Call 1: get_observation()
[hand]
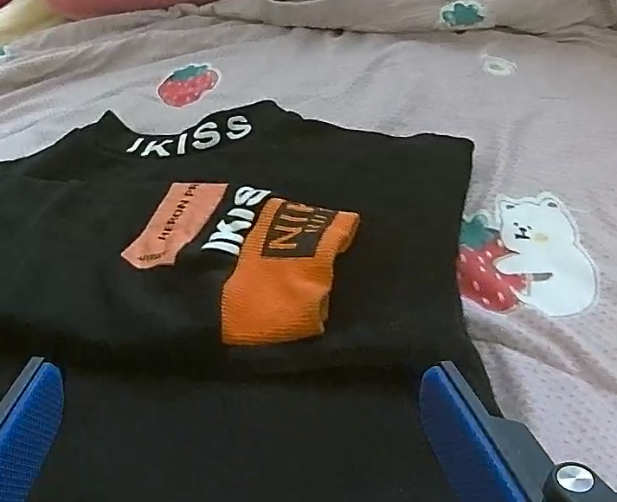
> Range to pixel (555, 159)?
Around 32.1 cm.
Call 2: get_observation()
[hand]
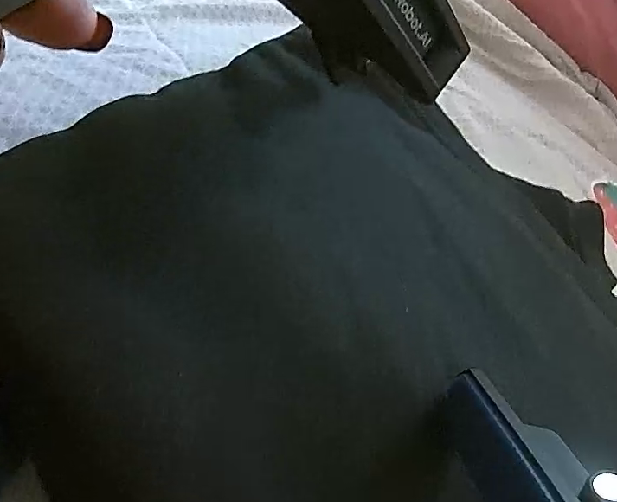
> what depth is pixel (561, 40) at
Around 42.7 cm.
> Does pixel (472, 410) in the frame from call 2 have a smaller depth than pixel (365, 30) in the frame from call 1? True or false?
True.
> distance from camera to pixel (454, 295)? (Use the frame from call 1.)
Around 24.0 cm.
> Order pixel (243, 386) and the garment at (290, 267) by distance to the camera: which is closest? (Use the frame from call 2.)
Pixel (243, 386).
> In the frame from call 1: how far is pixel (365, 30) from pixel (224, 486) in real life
Around 42.4 cm.
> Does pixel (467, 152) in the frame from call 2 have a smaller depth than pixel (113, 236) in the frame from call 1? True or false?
True.
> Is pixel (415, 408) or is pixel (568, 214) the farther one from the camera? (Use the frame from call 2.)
Pixel (568, 214).
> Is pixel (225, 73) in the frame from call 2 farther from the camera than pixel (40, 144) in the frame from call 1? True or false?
False.
